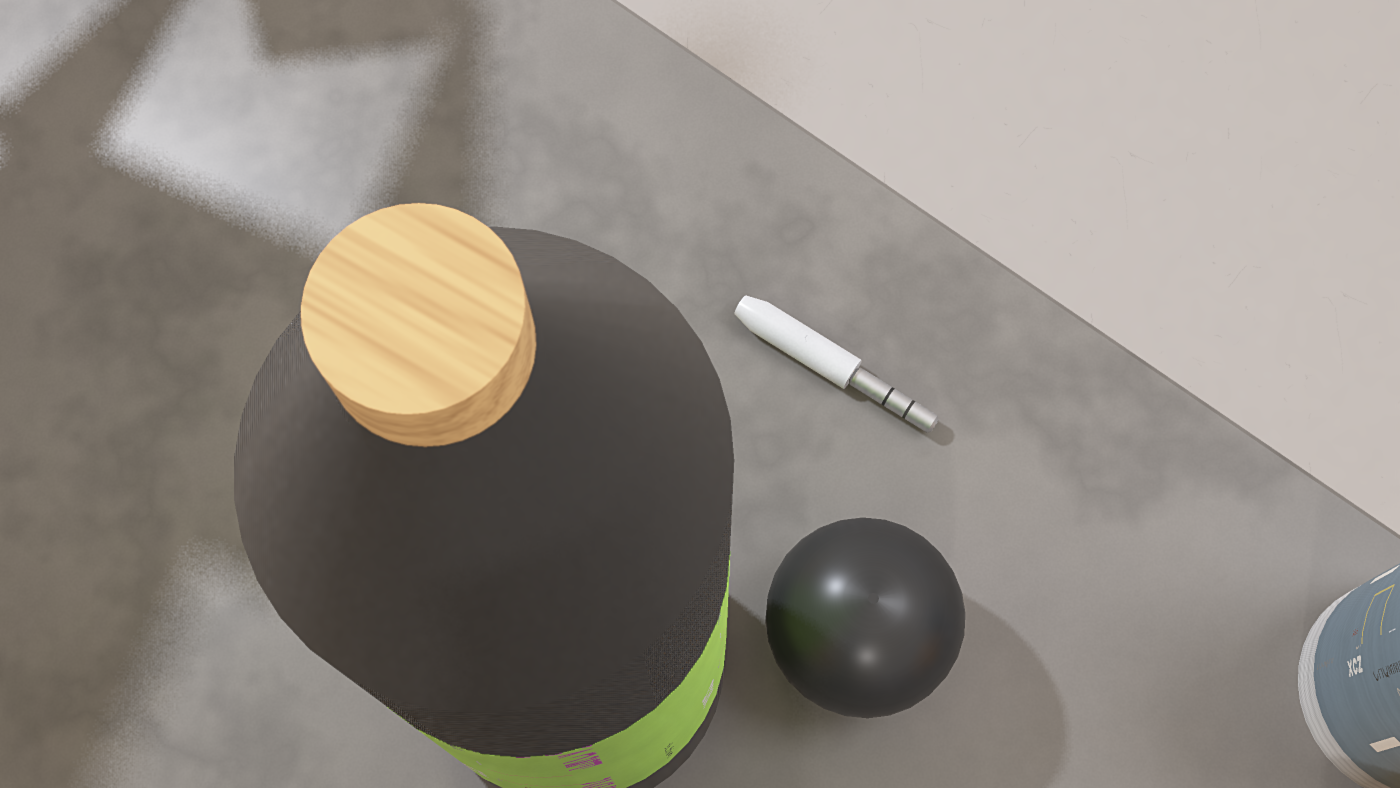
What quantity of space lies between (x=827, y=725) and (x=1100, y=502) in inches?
4.28

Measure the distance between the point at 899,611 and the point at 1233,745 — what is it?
12.1 centimetres

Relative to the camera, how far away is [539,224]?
0.58m

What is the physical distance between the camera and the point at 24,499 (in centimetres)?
55.3

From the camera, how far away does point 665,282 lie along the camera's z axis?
0.57m

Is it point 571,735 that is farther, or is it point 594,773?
point 594,773

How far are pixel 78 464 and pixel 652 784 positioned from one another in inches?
8.06

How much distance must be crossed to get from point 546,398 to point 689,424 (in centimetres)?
4.4

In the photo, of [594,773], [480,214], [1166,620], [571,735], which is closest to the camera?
[571,735]

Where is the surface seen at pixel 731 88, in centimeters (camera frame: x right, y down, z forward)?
(1.0, -10.1, 59.3)

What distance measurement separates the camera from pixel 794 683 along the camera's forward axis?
504 millimetres

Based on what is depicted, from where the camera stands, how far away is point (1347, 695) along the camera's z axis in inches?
19.47

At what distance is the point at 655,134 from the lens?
0.59 meters

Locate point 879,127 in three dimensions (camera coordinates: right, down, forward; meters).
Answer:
(0.136, -0.203, 1.364)

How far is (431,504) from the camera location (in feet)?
0.87

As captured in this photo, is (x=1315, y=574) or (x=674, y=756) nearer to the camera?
(x=674, y=756)

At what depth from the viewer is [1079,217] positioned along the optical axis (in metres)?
1.34

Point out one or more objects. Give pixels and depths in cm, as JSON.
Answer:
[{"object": "bottle", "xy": [498, 497], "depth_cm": 26.7}]
